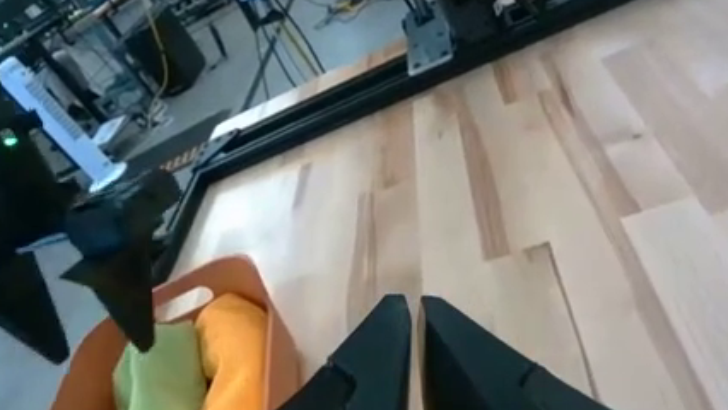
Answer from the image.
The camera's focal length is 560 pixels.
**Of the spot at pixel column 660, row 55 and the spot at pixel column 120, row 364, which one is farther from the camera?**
Farther: the spot at pixel column 660, row 55

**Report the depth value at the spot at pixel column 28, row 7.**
Looks like 3.590 m.

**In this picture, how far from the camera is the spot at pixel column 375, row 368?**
Looks like 0.072 m.

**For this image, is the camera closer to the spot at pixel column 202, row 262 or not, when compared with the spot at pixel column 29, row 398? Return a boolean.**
true

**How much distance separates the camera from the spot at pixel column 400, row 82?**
That's 0.613 m.

